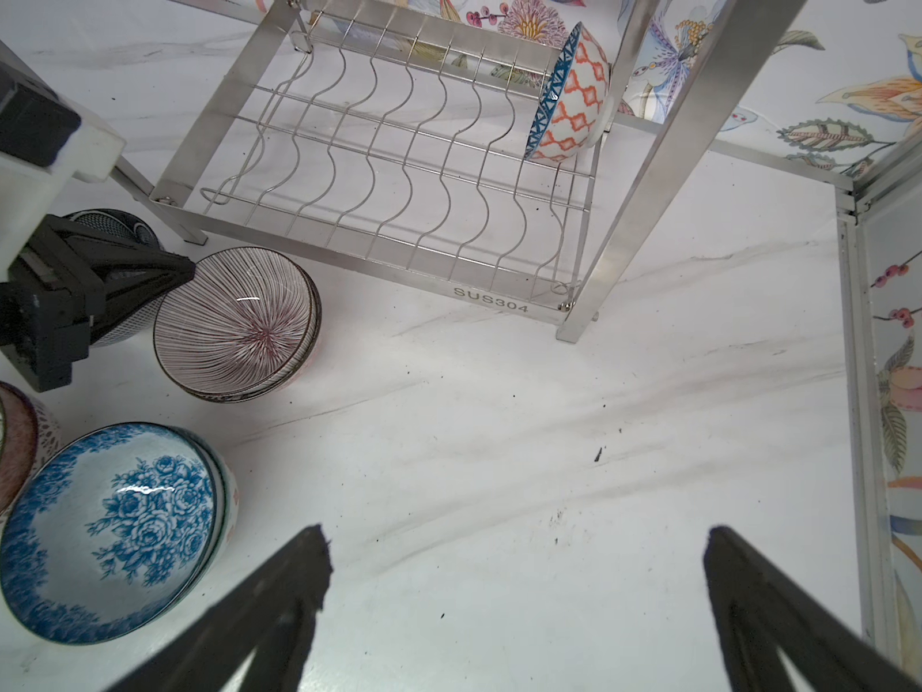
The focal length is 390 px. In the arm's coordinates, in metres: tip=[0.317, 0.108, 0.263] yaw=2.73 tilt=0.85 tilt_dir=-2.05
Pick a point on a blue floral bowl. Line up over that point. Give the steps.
Blue floral bowl: pixel (110, 525)
Where the gripper would land: (486, 507)
Gap right in the image ~ -0.268 m
Gap up in the image ~ -0.009 m
Image right, in the arm's axes = (cos(yaw), sin(yaw)) = (cos(2.73), sin(2.73)) = (-0.916, 0.400)
Image up, in the arm's axes = (-sin(yaw), cos(yaw)) = (-0.400, -0.916)
Move = gap right * image right + gap up * image up = -0.268 * (-0.916, 0.400) + (-0.009) * (-0.400, -0.916) = (0.249, -0.099) m
Target = tip + move = (0.317, 0.108) + (0.249, -0.099) = (0.566, 0.009) m
Length of the move = sqrt(0.249**2 + (-0.099)**2) = 0.268 m
Lined up before the move (within 0.02 m)? 0.268 >= 0.02, so no
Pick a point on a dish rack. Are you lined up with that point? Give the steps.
Dish rack: pixel (349, 157)
Where the gripper would land: (486, 507)
Gap right in the image ~ -0.159 m
Gap up in the image ~ 0.335 m
Image right, in the arm's axes = (cos(yaw), sin(yaw)) = (cos(2.73), sin(2.73)) = (-0.916, 0.400)
Image up, in the arm's axes = (-sin(yaw), cos(yaw)) = (-0.400, -0.916)
Move = gap right * image right + gap up * image up = -0.159 * (-0.916, 0.400) + 0.335 * (-0.400, -0.916) = (0.012, -0.370) m
Target = tip + move = (0.317, 0.108) + (0.012, -0.370) = (0.329, -0.262) m
Length of the move = sqrt(0.012**2 + (-0.370)**2) = 0.370 m
Lined up (within 0.02 m)? 0.370 >= 0.02, so no
